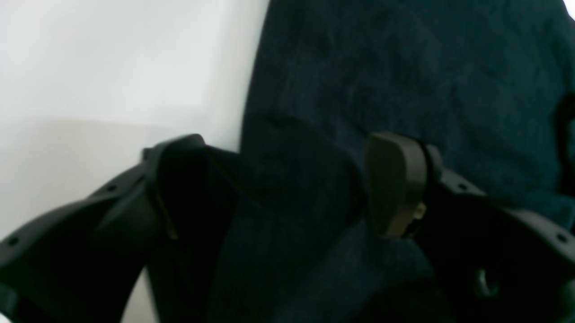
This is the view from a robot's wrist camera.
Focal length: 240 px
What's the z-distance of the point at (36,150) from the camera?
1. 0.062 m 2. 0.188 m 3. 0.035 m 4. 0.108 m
4.
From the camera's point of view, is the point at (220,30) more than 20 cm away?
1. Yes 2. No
2.
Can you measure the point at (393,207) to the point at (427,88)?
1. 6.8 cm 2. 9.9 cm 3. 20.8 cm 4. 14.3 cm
1.
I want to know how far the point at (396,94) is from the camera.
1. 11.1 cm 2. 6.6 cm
1.
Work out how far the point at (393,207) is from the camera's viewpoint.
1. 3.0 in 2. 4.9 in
1.
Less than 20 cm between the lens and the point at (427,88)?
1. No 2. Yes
2.
